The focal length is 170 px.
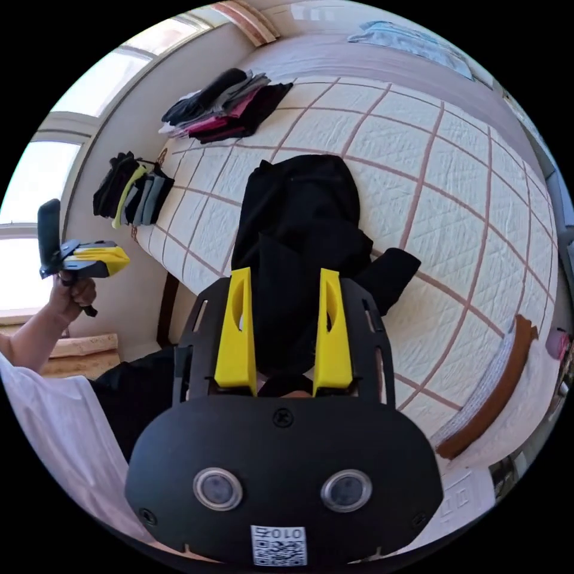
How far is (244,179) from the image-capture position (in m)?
0.370

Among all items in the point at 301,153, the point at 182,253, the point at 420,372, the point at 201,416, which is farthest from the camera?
the point at 182,253

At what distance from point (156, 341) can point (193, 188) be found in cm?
161.4

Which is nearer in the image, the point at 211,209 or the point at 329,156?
the point at 329,156

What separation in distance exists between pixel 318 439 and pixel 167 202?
2.638 feet

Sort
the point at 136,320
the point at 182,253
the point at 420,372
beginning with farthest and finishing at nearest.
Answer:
the point at 136,320
the point at 182,253
the point at 420,372

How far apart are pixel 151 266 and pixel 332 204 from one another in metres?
1.416

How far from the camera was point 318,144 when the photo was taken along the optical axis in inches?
11.61

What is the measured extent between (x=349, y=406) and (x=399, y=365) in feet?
0.928

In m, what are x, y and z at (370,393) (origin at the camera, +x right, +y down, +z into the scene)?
(0.034, 0.040, 0.054)

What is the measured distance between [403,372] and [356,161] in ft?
1.383

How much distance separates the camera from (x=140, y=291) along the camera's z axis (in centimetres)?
107.1

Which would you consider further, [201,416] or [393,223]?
[393,223]

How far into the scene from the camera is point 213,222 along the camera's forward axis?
0.408 metres

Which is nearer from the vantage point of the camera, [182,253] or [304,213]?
[304,213]

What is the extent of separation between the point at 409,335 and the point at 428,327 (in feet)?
0.124

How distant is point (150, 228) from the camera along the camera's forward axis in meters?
0.576

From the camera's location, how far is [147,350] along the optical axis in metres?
1.261

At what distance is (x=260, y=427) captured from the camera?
0.042 metres

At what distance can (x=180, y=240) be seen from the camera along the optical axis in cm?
47.0

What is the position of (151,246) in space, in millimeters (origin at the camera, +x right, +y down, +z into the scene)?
(-586, -199, 577)

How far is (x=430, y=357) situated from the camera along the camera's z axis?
22.0cm

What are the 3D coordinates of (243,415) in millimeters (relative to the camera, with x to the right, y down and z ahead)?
(-14, 40, 45)
